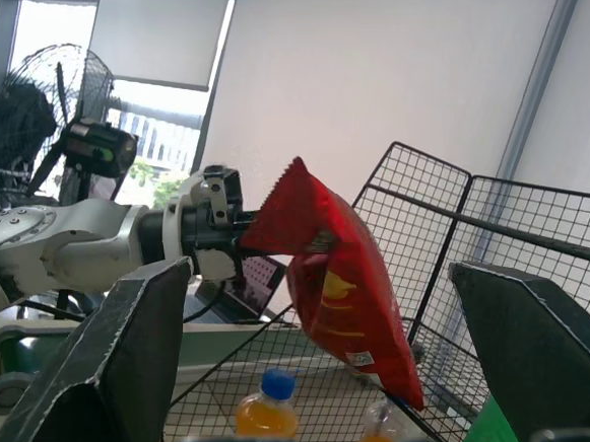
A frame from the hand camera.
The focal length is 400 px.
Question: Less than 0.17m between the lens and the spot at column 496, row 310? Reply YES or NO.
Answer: YES

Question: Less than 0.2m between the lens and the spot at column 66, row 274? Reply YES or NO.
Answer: NO

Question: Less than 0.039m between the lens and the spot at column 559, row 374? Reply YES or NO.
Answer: NO

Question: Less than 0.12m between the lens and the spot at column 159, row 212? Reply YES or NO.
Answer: NO

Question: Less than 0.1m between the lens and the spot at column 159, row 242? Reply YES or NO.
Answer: NO

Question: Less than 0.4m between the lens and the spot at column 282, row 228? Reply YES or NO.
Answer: YES

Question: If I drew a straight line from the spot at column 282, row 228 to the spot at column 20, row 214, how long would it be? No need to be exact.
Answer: 0.20m

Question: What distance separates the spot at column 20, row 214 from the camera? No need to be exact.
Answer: 0.29m

